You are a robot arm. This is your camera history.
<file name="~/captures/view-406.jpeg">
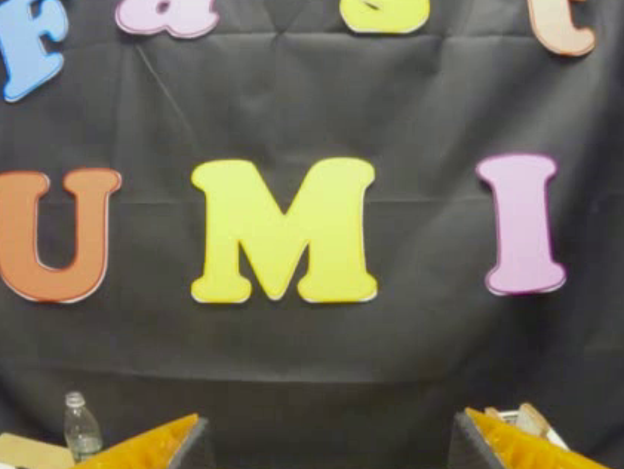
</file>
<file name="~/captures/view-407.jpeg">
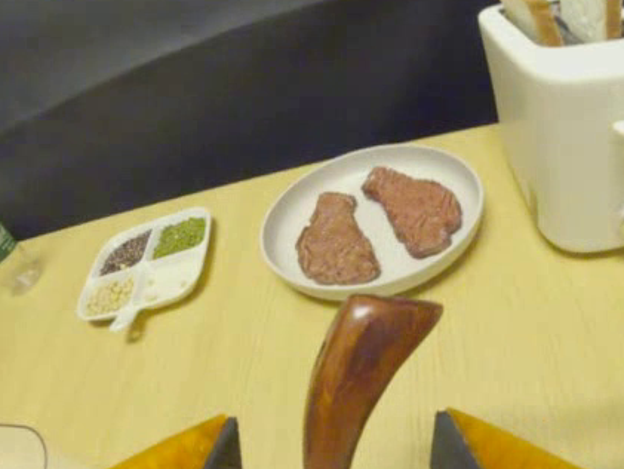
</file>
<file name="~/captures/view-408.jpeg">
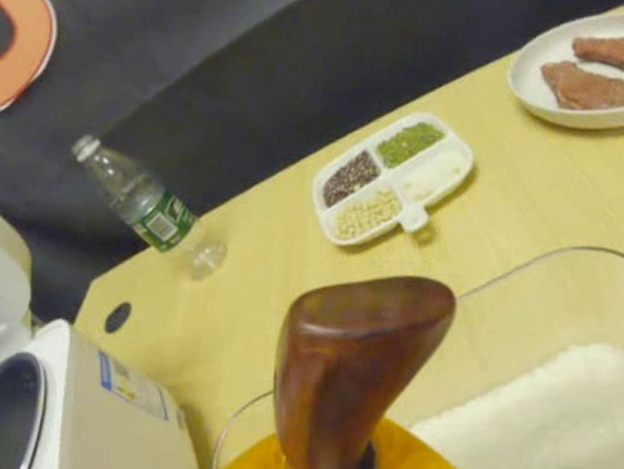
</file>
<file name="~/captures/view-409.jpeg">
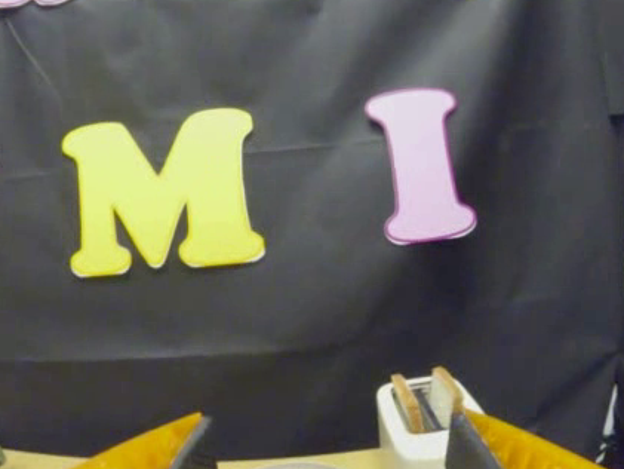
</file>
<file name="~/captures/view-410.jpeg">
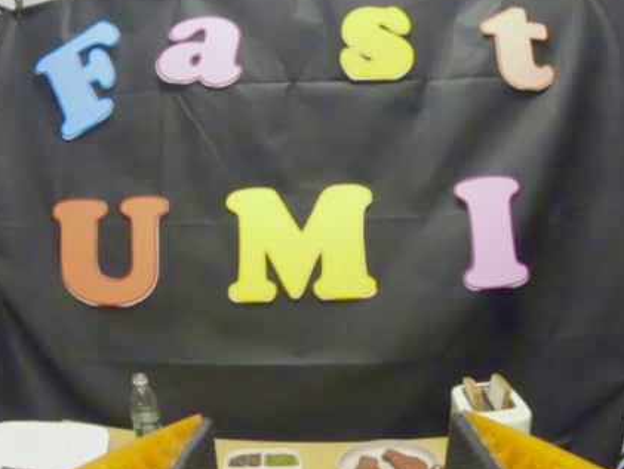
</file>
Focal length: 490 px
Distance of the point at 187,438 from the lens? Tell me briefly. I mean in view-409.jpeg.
12.7 cm or so.
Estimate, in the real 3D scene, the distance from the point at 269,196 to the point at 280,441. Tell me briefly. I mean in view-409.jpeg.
Straight line: 51.1 cm.
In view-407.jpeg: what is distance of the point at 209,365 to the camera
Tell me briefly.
Depth: 35.6 cm.
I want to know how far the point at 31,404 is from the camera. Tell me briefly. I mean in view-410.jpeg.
107.9 cm or so.
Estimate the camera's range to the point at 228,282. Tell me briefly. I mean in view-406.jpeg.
Close to 90.4 cm.
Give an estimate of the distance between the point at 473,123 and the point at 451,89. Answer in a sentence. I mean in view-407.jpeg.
They're about 6.2 cm apart.
